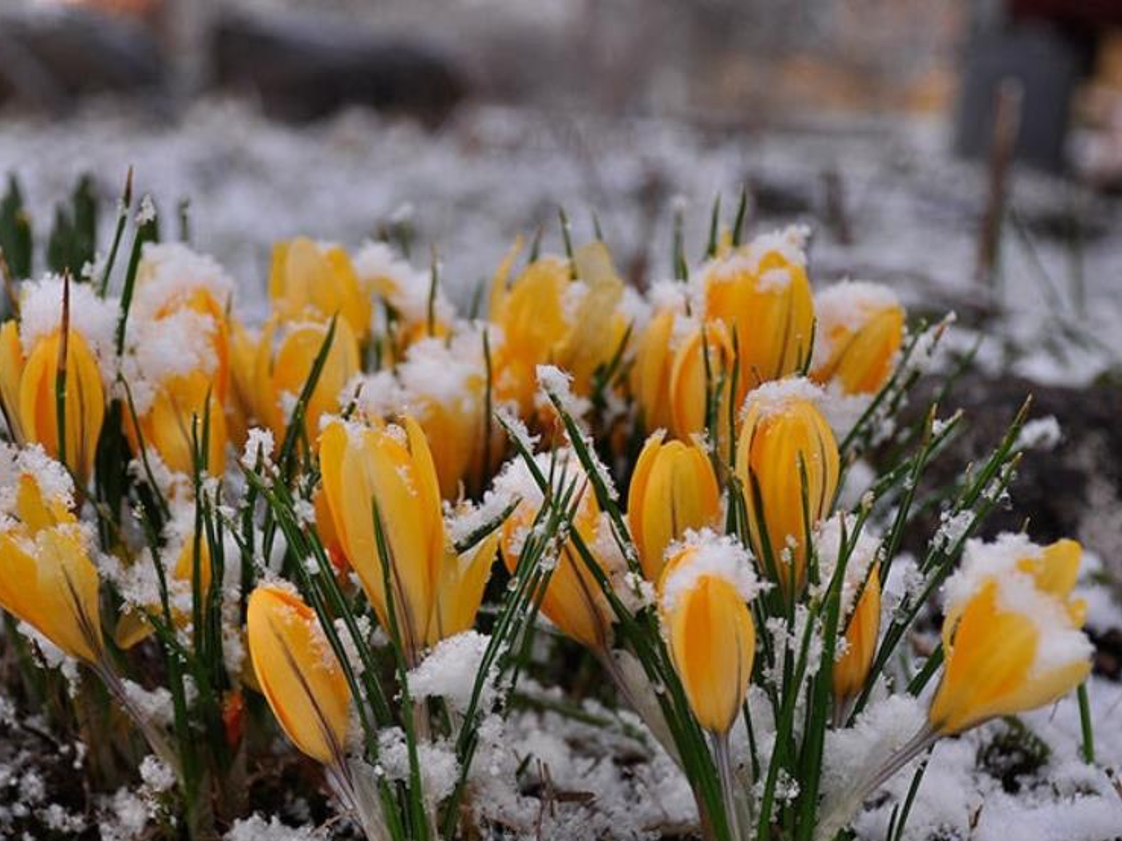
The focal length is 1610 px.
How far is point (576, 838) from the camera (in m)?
0.296
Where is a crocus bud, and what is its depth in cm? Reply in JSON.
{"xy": [389, 519], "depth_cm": 24.2}
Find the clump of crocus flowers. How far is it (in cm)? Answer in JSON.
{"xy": [471, 524], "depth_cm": 25.5}
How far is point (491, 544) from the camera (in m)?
0.252
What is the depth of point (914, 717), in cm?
24.4
